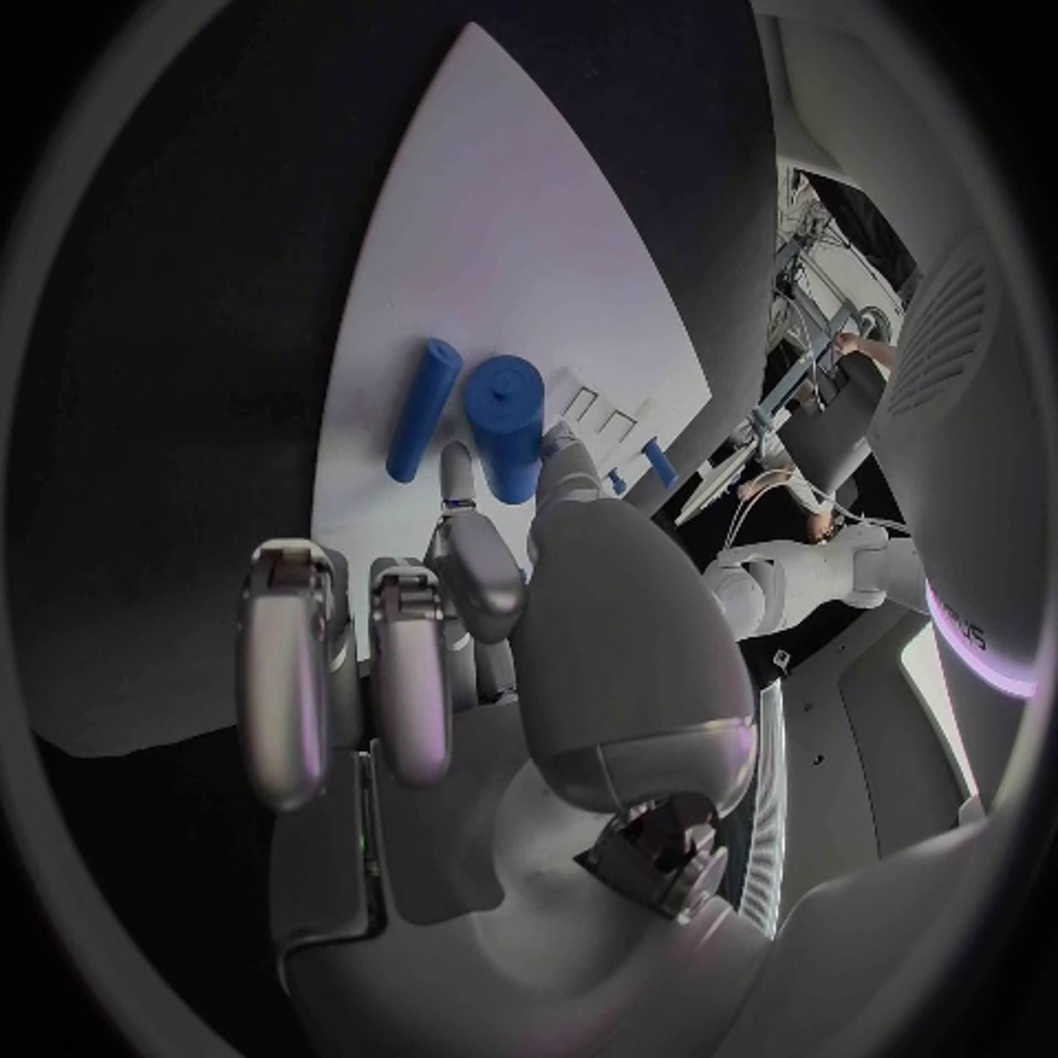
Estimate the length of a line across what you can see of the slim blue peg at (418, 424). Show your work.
Physical span ≈ 5.1 cm
Opposite edges: (397, 481), (448, 345)
Span in the image = sqrt((448 - 397)^2 + (481 - 345)^2) = 145 px
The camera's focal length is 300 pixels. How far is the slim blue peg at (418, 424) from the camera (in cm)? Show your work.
Distance = focal length * physical span / span in the image = 300 * 5.1 / 145 = 10.6 cm
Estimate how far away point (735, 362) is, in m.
0.293
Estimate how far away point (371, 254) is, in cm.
6.5
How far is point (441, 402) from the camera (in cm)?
10.3
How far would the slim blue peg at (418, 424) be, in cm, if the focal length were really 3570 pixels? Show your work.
Distance = focal length * physical span / span in the image = 3570 * 5.1 / 145 = 125.6 cm
